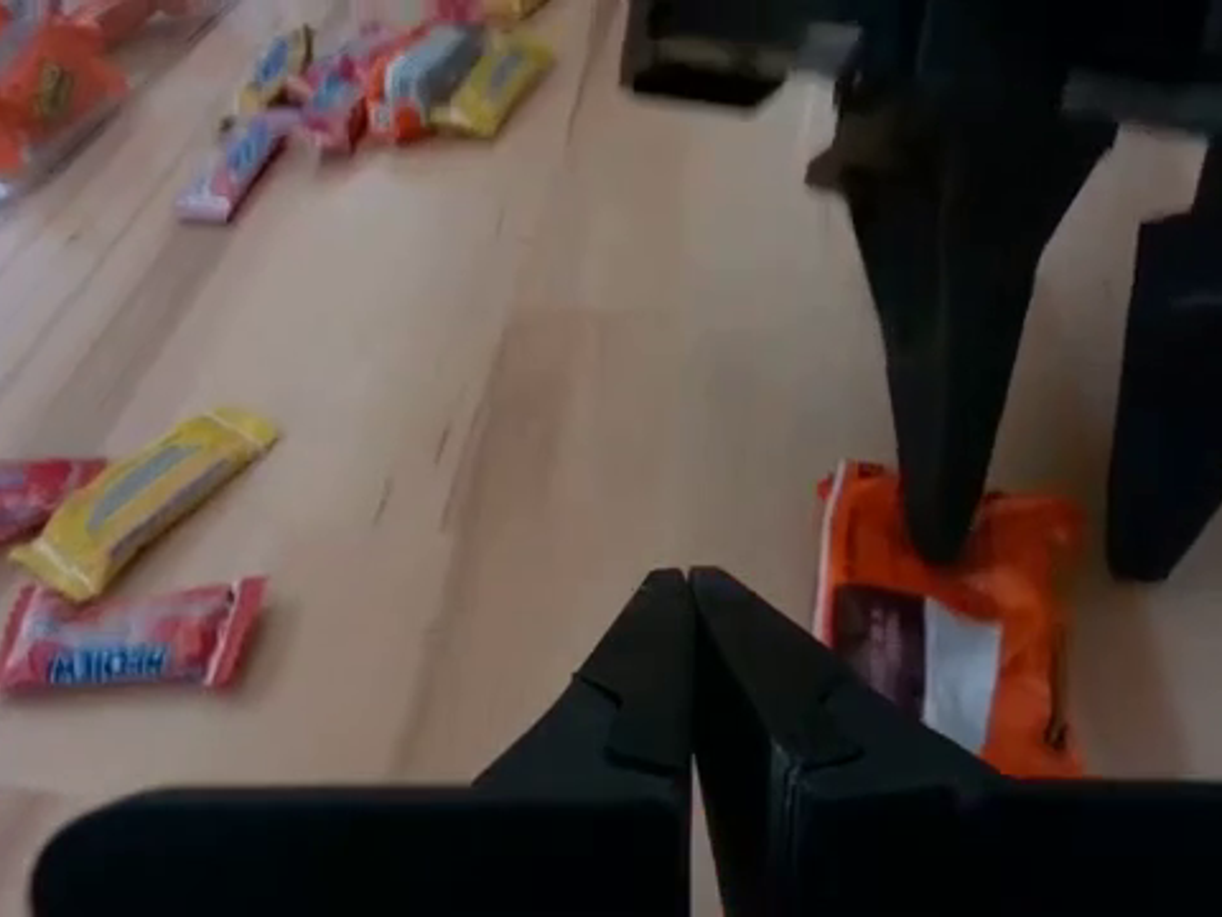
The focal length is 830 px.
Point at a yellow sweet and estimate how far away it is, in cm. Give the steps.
Location: (154, 485)
Opposite edges: (44, 579), (241, 410)
Apparent size = sqrt((241 - 44)**2 + (579 - 410)**2) = 260 px
Actual size ~ 6.1 cm
Depth = focal length * actual size / apparent size = 830 * 6.1 / 260 = 19.5 cm
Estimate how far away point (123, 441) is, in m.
0.226
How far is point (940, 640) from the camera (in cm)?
13.4
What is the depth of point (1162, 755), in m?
0.136
